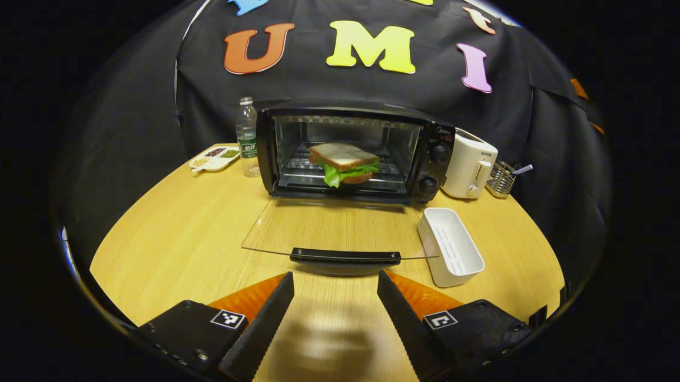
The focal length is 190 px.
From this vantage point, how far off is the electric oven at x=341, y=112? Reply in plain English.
Estimated at 255 mm.
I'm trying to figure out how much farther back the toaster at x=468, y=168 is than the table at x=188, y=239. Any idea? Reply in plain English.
It's 102 mm farther away.
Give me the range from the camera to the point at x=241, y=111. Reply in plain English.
Maybe 334 mm.
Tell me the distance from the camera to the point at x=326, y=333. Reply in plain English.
Close to 151 mm.
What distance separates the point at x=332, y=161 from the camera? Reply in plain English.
About 315 mm from the camera.
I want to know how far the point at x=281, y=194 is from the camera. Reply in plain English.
It's roughly 334 mm from the lens.
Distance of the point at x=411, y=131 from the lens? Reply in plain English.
Roughly 306 mm from the viewpoint.
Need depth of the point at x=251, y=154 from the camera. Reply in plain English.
Looks like 389 mm.
